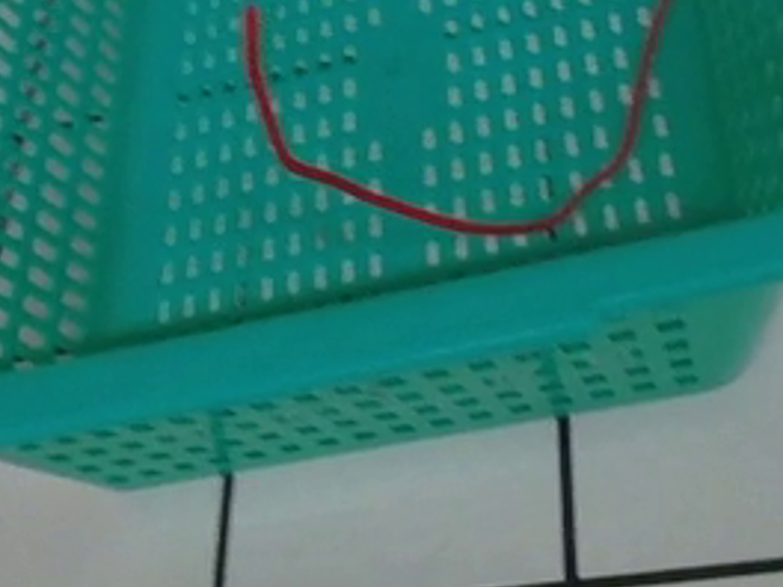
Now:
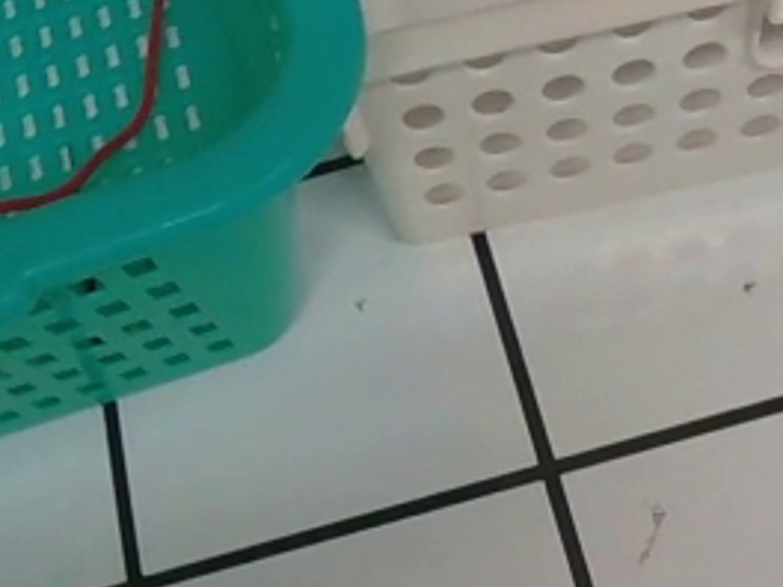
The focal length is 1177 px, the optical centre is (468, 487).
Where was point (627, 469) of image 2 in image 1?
out of view
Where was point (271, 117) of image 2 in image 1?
out of view
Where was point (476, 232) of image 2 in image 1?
out of view
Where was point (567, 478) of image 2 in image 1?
out of view
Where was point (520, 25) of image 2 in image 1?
out of view
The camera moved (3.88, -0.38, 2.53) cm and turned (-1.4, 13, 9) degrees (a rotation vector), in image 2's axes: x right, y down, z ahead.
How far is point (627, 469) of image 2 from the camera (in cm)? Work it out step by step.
Same point in image 1: out of view, so can't triangulate
Depth by eye ≈ 26.7 cm
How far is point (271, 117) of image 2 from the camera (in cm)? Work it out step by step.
Same point in image 1: out of view, so can't triangulate
Depth by eye ≈ 18.4 cm
